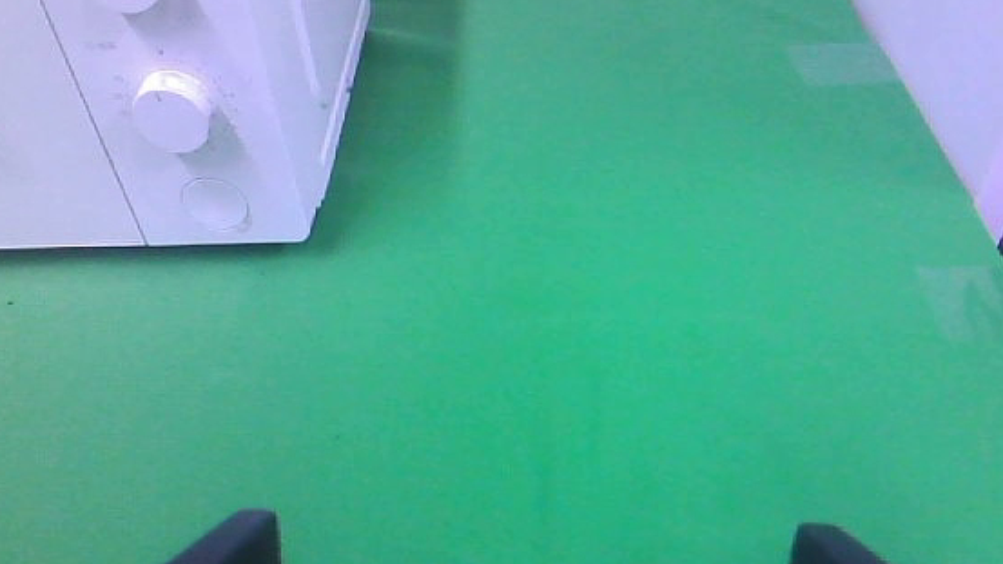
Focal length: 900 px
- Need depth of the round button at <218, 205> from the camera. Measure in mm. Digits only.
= 491
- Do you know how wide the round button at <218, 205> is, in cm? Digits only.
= 3.3
